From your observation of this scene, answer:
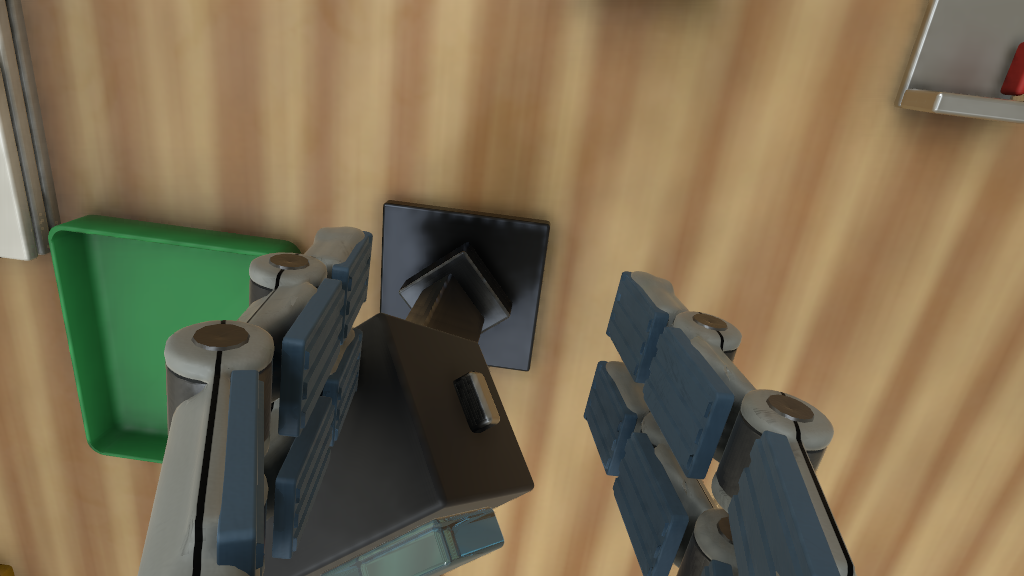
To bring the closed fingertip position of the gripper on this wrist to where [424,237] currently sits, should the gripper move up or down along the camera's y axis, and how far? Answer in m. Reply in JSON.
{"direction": "up", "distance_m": 0.046}

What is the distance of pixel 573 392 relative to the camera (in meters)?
0.36

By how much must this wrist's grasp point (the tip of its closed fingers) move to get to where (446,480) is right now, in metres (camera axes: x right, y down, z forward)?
(-0.011, 0.032, 0.007)

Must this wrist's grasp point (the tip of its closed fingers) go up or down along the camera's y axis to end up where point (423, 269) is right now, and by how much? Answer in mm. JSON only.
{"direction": "up", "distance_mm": 29}

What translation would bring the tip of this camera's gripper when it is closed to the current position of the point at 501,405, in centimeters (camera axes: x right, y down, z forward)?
(0.2, 2.4, 6.4)

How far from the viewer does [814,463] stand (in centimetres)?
9.8

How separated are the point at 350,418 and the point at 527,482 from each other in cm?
6.6

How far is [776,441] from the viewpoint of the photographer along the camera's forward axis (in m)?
0.09

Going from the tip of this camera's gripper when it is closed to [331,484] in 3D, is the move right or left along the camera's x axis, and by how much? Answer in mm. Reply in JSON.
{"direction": "left", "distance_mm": 44}

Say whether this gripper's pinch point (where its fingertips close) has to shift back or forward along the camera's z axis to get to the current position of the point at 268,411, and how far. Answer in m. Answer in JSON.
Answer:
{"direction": "back", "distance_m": 0.054}

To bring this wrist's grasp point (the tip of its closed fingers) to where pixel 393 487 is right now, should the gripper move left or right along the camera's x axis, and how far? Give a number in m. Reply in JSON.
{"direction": "left", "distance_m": 0.025}

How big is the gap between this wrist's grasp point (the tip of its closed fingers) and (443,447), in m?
0.03

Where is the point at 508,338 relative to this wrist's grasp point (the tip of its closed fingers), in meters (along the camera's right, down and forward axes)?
(0.004, 0.010, 0.188)

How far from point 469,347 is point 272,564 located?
0.297ft

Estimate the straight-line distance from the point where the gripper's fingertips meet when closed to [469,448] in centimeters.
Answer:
4.0

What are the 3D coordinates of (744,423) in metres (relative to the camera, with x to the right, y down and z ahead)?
(0.040, 0.023, 0.101)

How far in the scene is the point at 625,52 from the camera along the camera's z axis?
0.28m

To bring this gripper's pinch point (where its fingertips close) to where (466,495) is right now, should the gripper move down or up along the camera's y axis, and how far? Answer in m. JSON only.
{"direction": "down", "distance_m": 0.037}

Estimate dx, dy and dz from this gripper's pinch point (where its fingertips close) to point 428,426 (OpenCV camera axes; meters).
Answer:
(-0.017, 0.019, 0.013)

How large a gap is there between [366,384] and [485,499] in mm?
48
